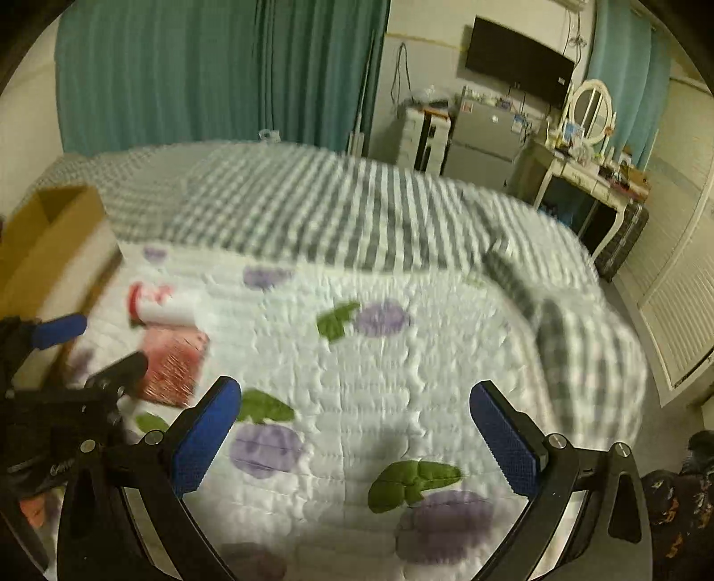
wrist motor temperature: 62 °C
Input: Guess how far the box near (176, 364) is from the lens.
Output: The box near (176, 364) is at a depth of 182 millimetres.
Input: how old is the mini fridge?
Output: Can't tell from a photo.
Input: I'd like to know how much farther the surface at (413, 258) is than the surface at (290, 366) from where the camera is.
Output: Along the optical axis, the surface at (413, 258) is offset behind the surface at (290, 366) by 73 millimetres.
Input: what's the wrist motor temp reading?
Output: The wrist motor is at 62 °C.
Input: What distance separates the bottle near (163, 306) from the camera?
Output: The camera's distance to the bottle near (163, 306) comes out to 191 millimetres.
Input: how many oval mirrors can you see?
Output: There is one oval mirror.
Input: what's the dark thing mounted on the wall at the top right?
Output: It's a flat-screen TV.
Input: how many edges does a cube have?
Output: A cube has 12 edges.
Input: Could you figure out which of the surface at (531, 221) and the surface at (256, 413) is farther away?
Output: In terms of distance to the camera, between the surface at (531, 221) and the surface at (256, 413) the larger belongs to the surface at (531, 221).
